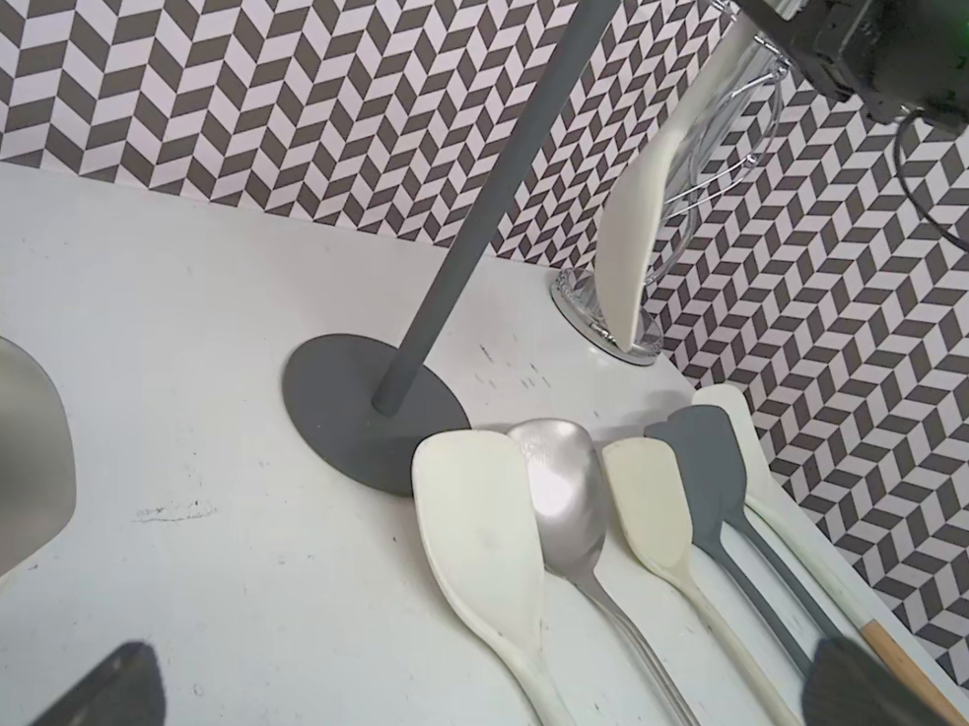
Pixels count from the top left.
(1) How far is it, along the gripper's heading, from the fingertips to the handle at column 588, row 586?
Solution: 23.4 cm.
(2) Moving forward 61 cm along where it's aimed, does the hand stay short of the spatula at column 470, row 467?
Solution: No.
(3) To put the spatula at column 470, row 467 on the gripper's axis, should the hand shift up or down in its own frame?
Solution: Down.
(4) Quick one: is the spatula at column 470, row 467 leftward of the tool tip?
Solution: No.
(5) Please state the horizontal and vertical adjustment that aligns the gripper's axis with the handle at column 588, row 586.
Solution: 8.6 cm right and 26.7 cm down.
